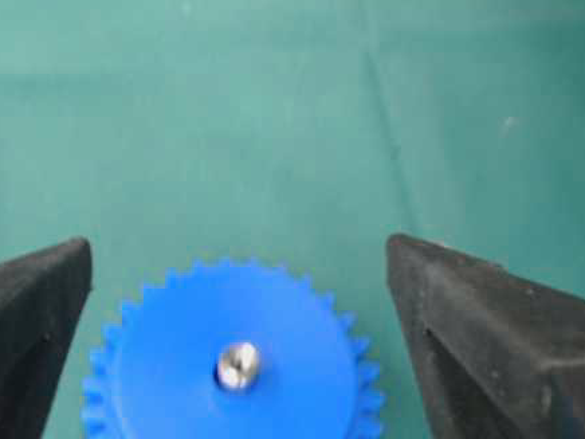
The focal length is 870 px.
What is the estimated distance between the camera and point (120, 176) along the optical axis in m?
0.326

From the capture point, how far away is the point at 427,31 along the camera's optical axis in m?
0.376

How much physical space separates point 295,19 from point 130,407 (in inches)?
7.73

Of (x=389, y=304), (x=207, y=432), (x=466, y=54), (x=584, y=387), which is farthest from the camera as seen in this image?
(x=466, y=54)

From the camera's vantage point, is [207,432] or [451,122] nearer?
[207,432]

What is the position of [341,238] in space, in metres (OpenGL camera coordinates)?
(0.018, -0.007, -0.320)

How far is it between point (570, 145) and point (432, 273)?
0.246 meters

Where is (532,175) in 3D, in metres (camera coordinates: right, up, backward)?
(0.092, 0.017, -0.342)

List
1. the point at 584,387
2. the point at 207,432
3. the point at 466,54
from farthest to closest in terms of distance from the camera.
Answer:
the point at 466,54 → the point at 207,432 → the point at 584,387

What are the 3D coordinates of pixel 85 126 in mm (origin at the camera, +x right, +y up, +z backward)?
(-81, 36, -336)

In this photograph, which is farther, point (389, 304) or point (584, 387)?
point (389, 304)

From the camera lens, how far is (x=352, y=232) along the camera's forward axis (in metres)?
0.322

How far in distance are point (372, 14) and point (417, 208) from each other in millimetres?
99

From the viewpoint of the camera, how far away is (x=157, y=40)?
361 millimetres

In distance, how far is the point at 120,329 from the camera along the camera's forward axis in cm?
26.4

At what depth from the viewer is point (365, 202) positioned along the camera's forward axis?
12.97 inches

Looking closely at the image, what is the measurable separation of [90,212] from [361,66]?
12.8 centimetres

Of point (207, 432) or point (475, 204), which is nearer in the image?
point (207, 432)

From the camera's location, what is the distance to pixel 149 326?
25.7 centimetres

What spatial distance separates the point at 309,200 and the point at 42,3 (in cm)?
14.7

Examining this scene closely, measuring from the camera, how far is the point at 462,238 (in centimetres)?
32.5

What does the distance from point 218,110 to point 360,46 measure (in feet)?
0.227

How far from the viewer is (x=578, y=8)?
390 mm
